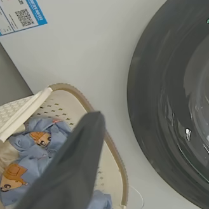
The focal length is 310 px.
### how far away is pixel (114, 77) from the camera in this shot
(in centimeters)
50.7cm, roughly.

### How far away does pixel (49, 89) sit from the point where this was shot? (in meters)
Estimated at 0.501m.

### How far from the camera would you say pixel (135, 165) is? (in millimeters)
Around 618mm.

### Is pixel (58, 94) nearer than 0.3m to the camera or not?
nope

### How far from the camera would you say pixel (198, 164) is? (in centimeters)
It's 51.8cm away.

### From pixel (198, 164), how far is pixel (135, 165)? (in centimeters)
About 13.8cm apart.

